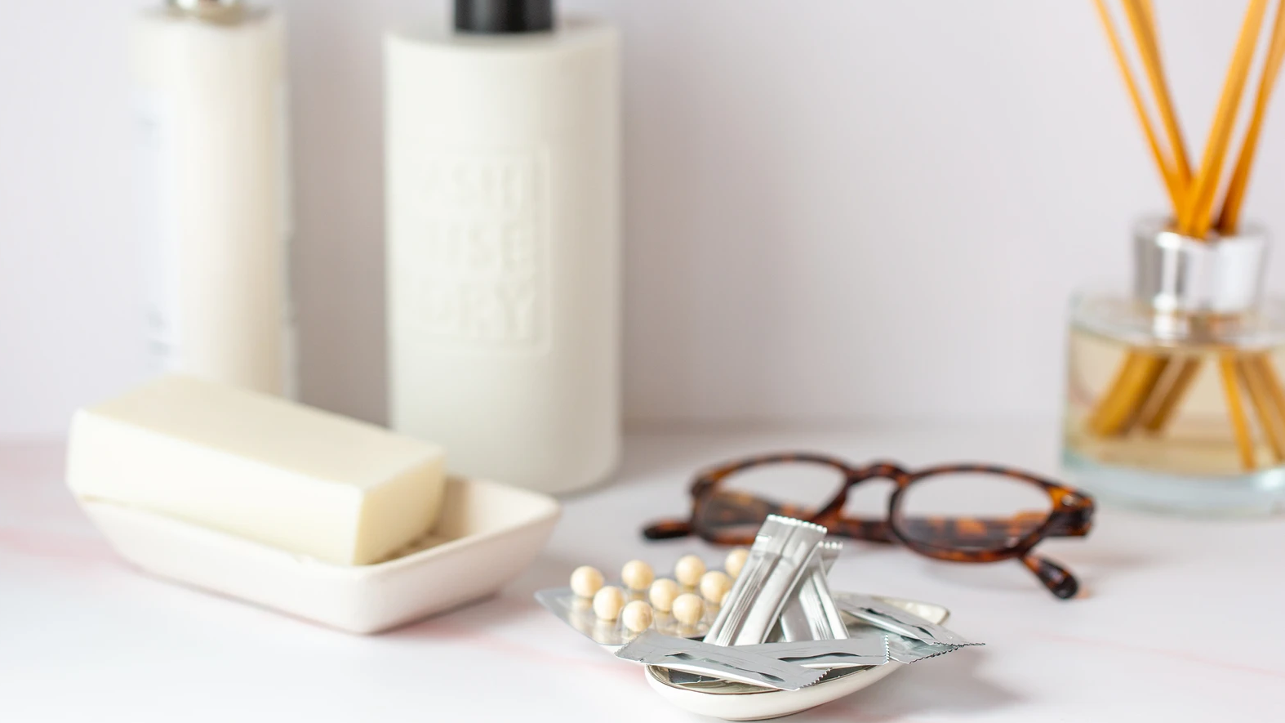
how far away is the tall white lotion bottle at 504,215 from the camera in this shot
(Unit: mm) 750 mm.
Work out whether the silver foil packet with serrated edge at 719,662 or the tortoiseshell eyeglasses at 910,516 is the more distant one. The tortoiseshell eyeglasses.
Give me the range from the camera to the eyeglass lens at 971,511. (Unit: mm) 763 mm.
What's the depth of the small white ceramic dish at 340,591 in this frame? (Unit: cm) 66.5 cm.
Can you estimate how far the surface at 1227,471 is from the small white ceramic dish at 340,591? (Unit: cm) 27.5 cm.
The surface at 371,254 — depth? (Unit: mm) 821 mm.
